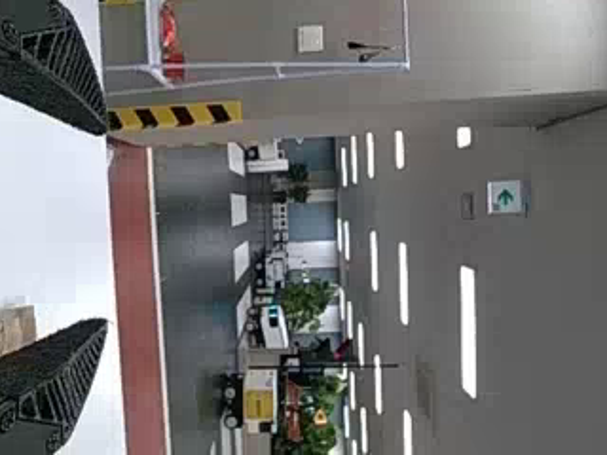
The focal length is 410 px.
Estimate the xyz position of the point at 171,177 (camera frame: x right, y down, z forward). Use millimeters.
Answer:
(-1185, -451, 3583)

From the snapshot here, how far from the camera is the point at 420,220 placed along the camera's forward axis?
18.755ft

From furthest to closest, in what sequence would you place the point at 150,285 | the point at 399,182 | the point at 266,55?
the point at 399,182 > the point at 150,285 > the point at 266,55

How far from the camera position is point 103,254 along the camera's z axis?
1.681ft

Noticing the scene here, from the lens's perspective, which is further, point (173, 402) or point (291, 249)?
point (291, 249)

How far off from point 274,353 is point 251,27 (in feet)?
18.38

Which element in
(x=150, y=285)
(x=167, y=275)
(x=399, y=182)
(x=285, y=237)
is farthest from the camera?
(x=285, y=237)

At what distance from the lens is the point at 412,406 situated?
6.29m

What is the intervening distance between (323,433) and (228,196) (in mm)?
7284

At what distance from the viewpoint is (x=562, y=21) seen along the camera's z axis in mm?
2028

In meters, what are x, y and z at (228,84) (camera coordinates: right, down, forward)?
(-0.376, -0.713, 2.011)

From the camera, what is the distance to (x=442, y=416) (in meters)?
5.06

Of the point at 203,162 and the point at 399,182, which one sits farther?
the point at 399,182

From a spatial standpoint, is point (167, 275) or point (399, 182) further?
point (399, 182)

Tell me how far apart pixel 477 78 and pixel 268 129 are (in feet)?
3.64

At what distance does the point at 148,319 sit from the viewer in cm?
288.7

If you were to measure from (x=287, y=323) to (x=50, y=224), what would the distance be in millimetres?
8802

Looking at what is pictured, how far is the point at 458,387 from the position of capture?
4.57 meters

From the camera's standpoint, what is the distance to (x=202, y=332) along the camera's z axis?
14.329ft

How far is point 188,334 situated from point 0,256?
12.411 feet

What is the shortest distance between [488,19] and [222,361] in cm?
481.4

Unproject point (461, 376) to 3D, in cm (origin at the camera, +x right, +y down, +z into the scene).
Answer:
(162.8, 154.7, 441.8)

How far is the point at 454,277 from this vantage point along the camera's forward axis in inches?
179.57
